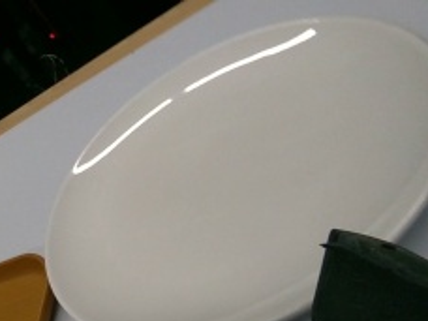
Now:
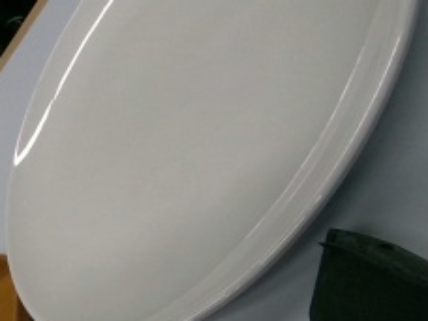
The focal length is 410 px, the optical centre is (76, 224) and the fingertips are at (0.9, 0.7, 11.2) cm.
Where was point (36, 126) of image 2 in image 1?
[98, 153]
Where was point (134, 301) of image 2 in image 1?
[170, 315]
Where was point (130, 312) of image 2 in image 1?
out of view
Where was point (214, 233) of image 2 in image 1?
[257, 279]
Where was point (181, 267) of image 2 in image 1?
[220, 298]
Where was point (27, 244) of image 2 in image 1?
[68, 249]
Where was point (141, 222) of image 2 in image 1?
[186, 256]
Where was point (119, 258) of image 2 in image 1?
[158, 280]
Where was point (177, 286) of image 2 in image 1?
[215, 311]
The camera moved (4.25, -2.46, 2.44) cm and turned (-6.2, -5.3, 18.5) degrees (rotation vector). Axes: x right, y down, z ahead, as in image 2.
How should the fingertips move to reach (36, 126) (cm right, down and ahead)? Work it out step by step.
Match in image 1: (98, 153)
Lens distortion: small
Corrected for the turn = (98, 153) rotated by (6.2, 5.3, -18.5) degrees = (105, 97)
Parallax in x = 105 - 36 = 69 px
Pixels from centre = 105 - 76 = 29 px
Depth = (focal length * move right - pixels from centre * move ahead) / parallax = (410 * 4.25 - 29 * 2.44) / 69 = (1742.5 - 70.76) / 69 = 1671.74 / 69 = 24.2 cm
Right of the camera = (x - centre x) * depth / focal length = (36 - 76) * 24.2 / 410 = -2.4 cm
Down from the camera = (y - centre y) * depth / focal length = (126 - 224) * 24.2 / 410 = -5.8 cm
Offset = (right, down, depth) - fingertips = (-2.4, -5.8, 24.2) - (0.9, 0.7, 11.2) = (-3.3, -6.5, 13.0) cm
If I closed now, would that point be between the fingertips? no
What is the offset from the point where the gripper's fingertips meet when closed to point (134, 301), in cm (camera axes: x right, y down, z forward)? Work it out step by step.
Match in image 1: (170, 315)
Lens distortion: small
Corrected for the turn = (170, 315) rotated by (6.2, 5.3, -18.5) degrees = (226, 231)
Parallax in x = 226 - 134 = 92 px
Pixels from centre = 226 - 76 = 150 px
Depth = (focal length * move right - pixels from centre * move ahead) / parallax = (410 * 4.25 - 150 * 2.44) / 92 = (1742.5 - 366) / 92 = 1376.5 / 92 = 15.0 cm
Right of the camera = (x - centre x) * depth / focal length = (134 - 76) * 15.0 / 410 = 2.1 cm
Down from the camera = (y - centre y) * depth / focal length = (301 - 224) * 15.0 / 410 = 2.8 cm
Offset = (right, down, depth) - fingertips = (2.1, 2.8, 15.0) - (0.9, 0.7, 11.2) = (1.2, 2.1, 3.8) cm
If I closed now, would that point be between the fingertips? no
